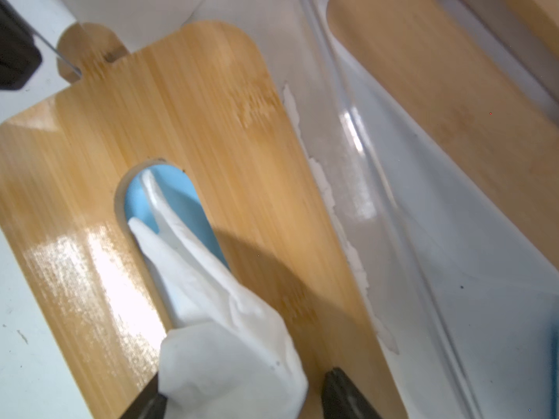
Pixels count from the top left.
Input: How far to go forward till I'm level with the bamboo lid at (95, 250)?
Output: 19 mm
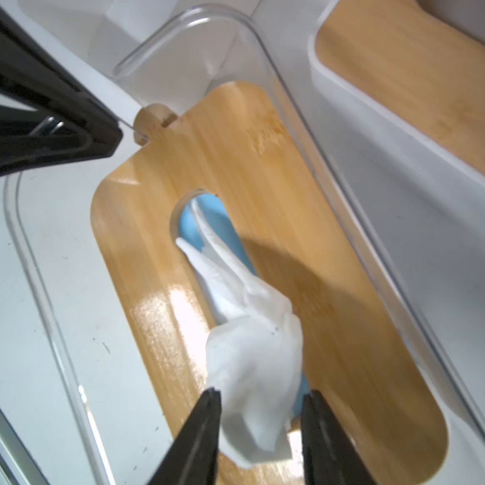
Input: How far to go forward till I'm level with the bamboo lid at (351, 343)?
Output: 21 mm
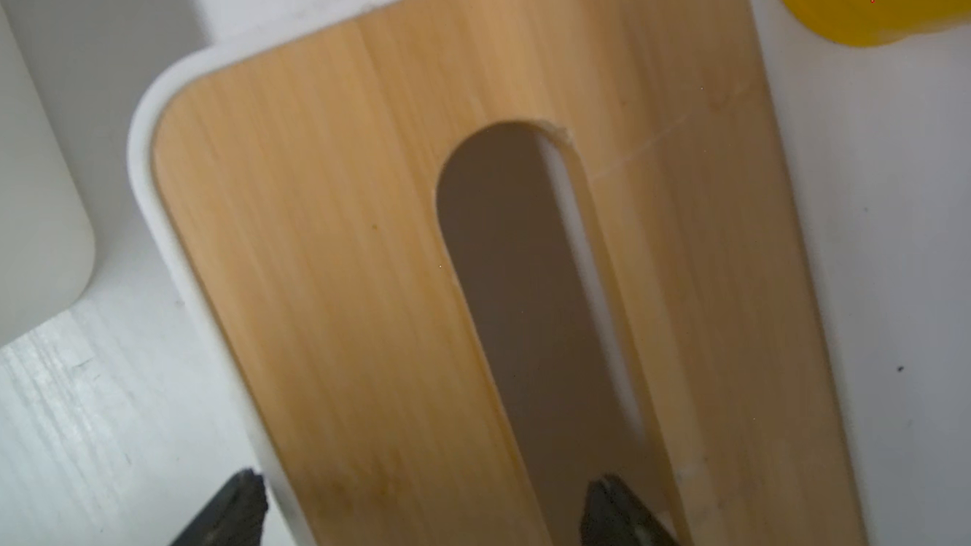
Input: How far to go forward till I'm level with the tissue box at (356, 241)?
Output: 14 mm
